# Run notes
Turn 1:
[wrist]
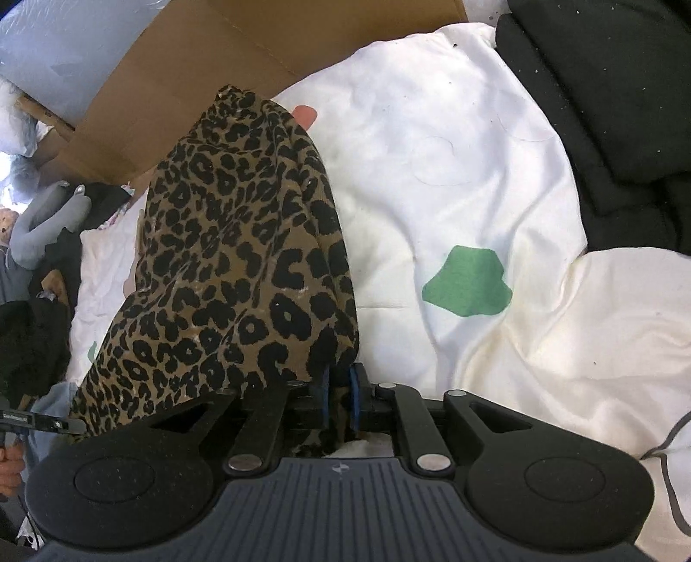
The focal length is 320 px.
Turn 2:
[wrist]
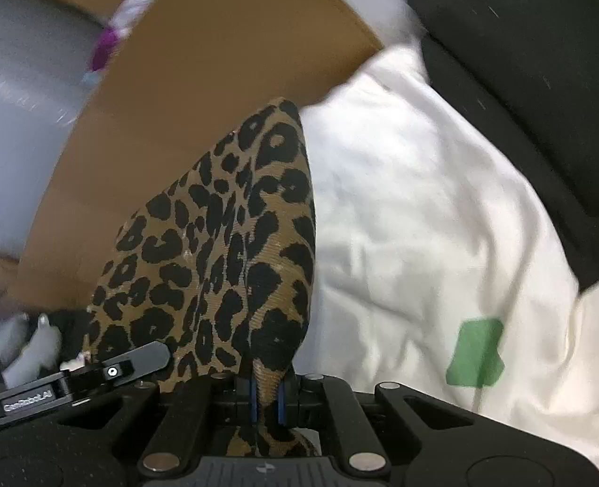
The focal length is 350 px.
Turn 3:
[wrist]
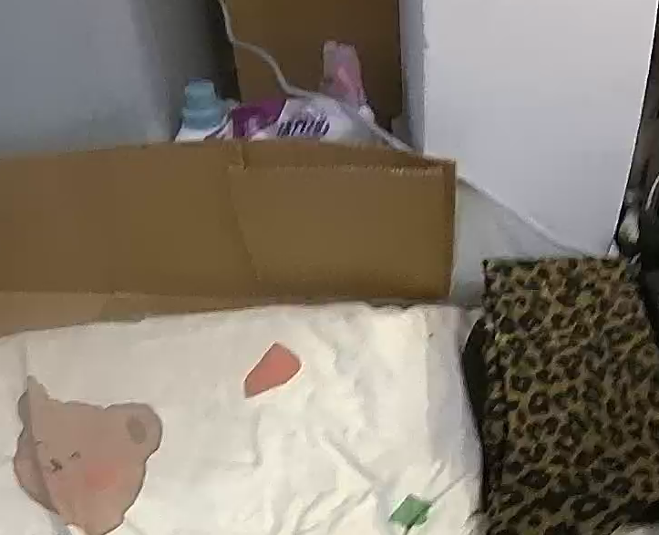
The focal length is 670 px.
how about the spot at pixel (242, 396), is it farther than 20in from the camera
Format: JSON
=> {"value": true}
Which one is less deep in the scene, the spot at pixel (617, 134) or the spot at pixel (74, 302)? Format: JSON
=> {"value": "spot at pixel (617, 134)"}
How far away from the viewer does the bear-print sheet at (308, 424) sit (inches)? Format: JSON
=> {"value_in": 25.9}
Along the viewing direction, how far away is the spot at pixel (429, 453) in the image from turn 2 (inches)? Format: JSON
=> {"value_in": 2.1}
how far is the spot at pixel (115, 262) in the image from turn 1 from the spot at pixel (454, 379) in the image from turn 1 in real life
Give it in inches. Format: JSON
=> {"value_in": 20.2}
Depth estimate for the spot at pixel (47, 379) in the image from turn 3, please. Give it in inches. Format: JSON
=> {"value_in": 28.1}
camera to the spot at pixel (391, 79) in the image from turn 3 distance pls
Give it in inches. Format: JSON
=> {"value_in": 36.9}
